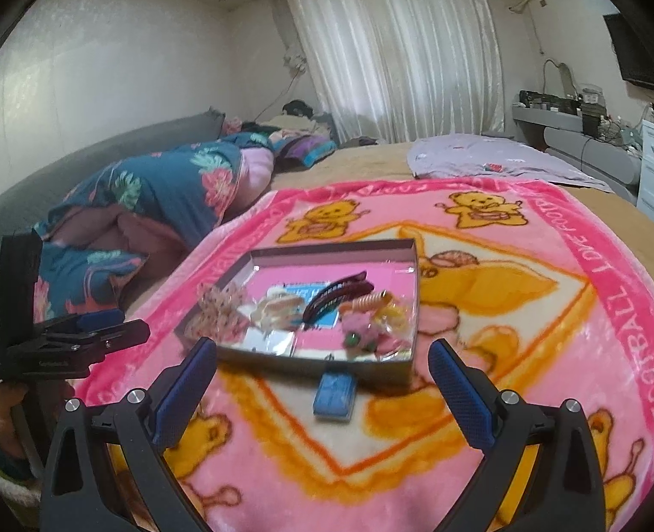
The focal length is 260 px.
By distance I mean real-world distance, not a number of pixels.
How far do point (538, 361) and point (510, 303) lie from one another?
9.4cm

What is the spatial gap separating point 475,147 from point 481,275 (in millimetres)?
1117

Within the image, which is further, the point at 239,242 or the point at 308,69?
the point at 308,69

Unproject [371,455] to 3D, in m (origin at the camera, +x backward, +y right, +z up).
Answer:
(-0.167, 0.037, -0.151)

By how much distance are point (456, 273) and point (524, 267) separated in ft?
0.376

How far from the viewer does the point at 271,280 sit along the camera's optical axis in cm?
44.0

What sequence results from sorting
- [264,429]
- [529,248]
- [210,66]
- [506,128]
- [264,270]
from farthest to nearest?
[506,128], [210,66], [264,270], [529,248], [264,429]

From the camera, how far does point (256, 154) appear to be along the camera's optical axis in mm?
1057

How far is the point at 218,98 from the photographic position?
6.681 ft

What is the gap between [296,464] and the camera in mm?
170

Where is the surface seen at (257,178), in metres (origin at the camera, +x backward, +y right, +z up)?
(-0.915, -0.256, 0.324)

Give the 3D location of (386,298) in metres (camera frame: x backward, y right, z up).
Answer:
(-0.260, 0.061, -0.033)

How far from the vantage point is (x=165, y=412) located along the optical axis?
0.062 metres

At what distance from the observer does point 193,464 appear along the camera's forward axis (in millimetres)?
170

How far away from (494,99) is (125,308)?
3200mm

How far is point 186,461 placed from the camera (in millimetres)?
173

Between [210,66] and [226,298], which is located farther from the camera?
[210,66]

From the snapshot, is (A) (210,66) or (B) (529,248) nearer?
(B) (529,248)

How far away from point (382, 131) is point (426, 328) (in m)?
2.658

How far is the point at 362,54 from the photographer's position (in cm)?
199.0

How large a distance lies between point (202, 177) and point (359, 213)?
0.418 m

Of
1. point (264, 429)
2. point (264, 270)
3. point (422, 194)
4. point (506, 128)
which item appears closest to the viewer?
point (264, 429)

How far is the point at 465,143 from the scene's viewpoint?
1.216m
